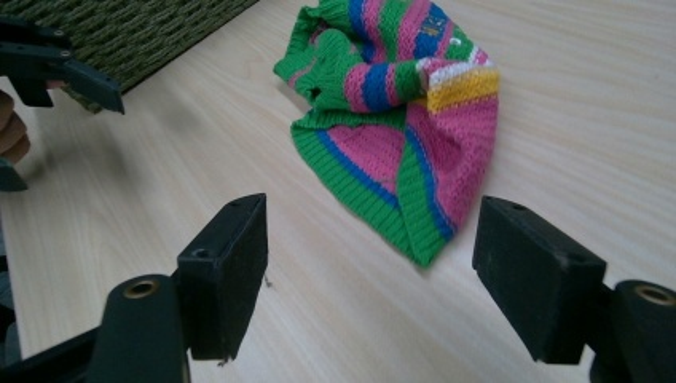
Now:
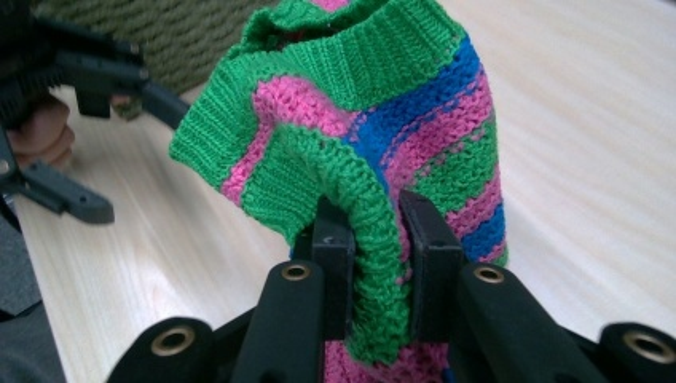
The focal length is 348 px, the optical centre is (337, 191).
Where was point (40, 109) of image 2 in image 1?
out of view
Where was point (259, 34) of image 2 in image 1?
moved
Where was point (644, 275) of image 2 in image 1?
[606, 147]
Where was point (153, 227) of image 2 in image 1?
[109, 199]
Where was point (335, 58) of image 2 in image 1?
out of view
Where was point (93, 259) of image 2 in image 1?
[56, 235]
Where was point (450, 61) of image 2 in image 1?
moved
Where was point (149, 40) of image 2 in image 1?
[97, 35]
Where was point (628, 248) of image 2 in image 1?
[585, 124]
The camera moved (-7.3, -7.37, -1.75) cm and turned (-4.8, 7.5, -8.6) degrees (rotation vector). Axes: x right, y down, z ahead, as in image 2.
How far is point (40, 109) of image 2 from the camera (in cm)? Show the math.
In image 1: out of view, so can't triangulate
Depth ≈ 21.1 cm
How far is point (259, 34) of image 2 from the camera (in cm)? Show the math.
In image 1: it moved, so can't triangulate
Depth ≈ 11.1 cm
